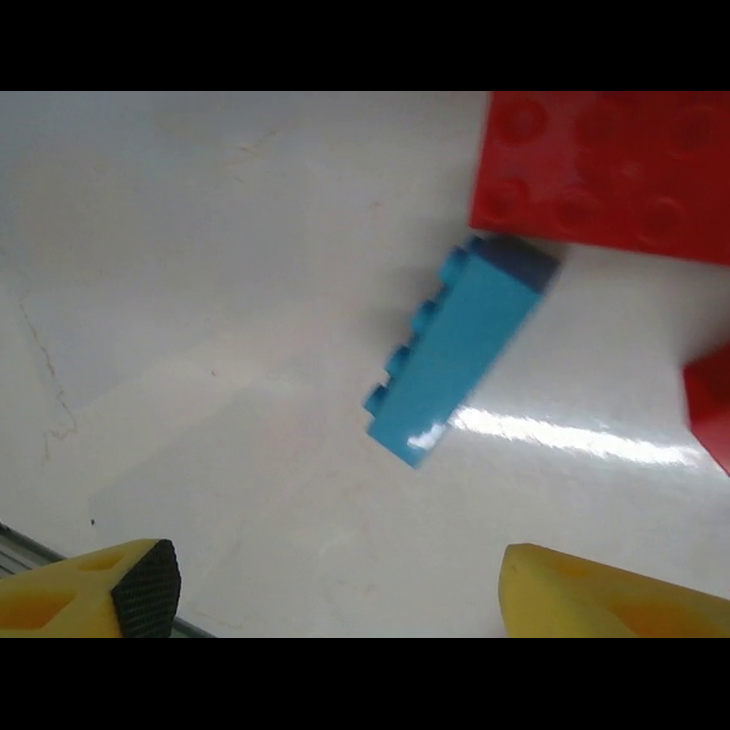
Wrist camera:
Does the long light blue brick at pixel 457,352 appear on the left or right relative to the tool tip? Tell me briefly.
My answer: right.
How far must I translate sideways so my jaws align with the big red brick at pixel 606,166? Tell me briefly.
55 mm right or so.
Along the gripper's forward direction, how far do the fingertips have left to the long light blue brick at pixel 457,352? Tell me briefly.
Around 47 mm to go.
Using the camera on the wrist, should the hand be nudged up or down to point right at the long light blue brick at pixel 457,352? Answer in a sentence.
Head up to aim at the long light blue brick at pixel 457,352.
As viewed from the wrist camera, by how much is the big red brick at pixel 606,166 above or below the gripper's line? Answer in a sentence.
Go 69 mm up.
